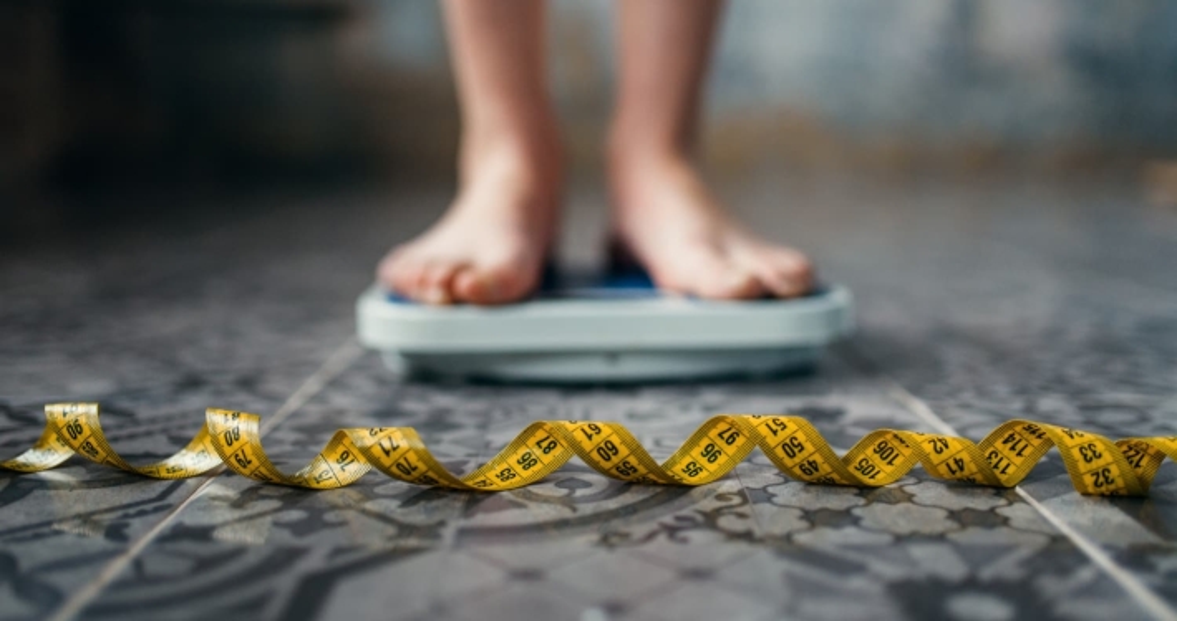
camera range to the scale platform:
947 millimeters.
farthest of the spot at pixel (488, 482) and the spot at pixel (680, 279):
The spot at pixel (680, 279).
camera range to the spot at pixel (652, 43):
1089 millimeters.
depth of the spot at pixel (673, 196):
1085 millimeters.
